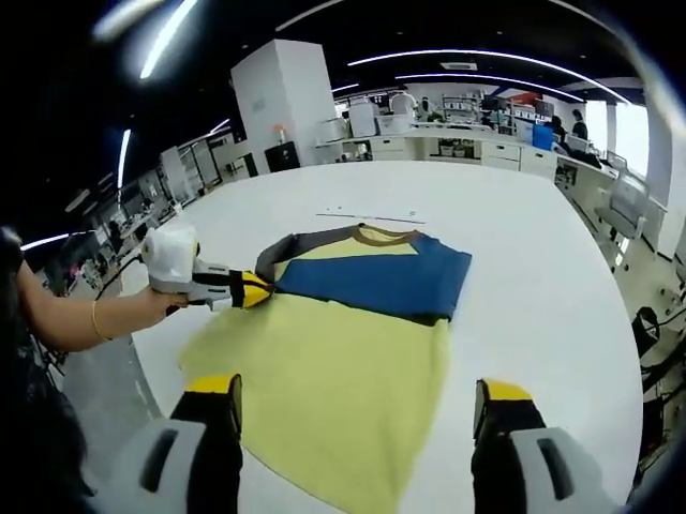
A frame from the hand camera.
pixel column 446, row 153 or pixel column 223, row 394 nearer to camera
Answer in a sentence.
Answer:
The closer one is pixel column 223, row 394.
What distance is pixel column 257, row 151 from the camera at? Tell me briefly.
Answer:
Around 272 cm.
Find the distance between pixel column 390, row 89 and the camera. Answer in a sentence.
Answer:
Pixel column 390, row 89 sits about 468 cm away.
is the camera less than 200 cm away from pixel column 367, row 89
Reply YES or NO.
Answer:
NO
What is the depth separation between pixel column 422, row 235 and pixel column 527, row 197, the farther of the two? Tell me briefly.
Answer:
Around 9 cm deeper.
Between pixel column 446, row 153 and pixel column 223, row 394, what's the distance? Tell me briefly.
Answer:
Best guess: 515 cm.
